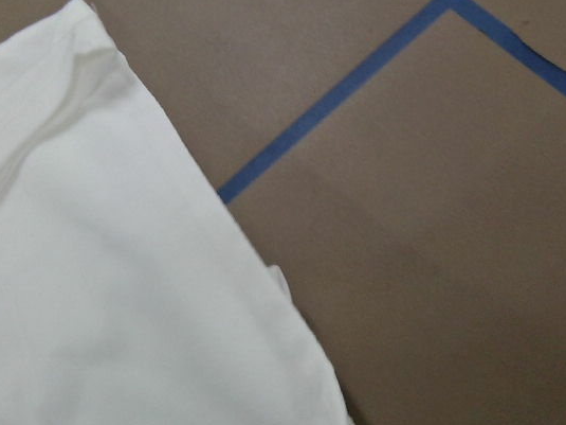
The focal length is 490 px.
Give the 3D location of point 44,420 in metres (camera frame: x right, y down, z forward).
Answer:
(-0.112, 0.098, 0.236)

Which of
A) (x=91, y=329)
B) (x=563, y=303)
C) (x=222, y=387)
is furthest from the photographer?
(x=91, y=329)

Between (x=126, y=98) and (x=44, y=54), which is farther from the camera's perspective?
(x=44, y=54)

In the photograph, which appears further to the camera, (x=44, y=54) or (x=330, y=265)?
(x=44, y=54)

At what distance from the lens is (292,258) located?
0.23m

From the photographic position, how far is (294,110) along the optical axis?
0.25m

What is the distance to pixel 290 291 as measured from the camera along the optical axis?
226mm

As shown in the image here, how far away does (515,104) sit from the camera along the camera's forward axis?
0.22 metres

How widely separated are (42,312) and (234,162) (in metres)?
0.12

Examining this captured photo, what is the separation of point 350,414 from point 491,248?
0.09 metres

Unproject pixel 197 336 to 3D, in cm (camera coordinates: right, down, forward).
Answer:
(-3.9, 5.6, 22.5)

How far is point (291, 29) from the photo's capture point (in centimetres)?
26.3

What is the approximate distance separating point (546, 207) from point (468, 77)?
0.232 ft

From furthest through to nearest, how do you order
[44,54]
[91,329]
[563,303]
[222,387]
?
[44,54], [91,329], [222,387], [563,303]

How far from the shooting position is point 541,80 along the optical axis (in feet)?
0.72

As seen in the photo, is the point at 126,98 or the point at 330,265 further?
the point at 126,98

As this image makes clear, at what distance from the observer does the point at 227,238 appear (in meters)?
0.23

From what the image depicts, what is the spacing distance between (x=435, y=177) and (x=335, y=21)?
0.10 m

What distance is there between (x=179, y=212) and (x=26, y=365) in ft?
0.35

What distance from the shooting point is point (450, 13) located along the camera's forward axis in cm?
24.0

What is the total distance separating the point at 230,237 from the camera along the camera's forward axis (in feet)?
0.77

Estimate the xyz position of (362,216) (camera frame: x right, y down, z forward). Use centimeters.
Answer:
(3.7, 0.2, 22.6)

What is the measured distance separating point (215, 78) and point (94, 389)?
0.549ft
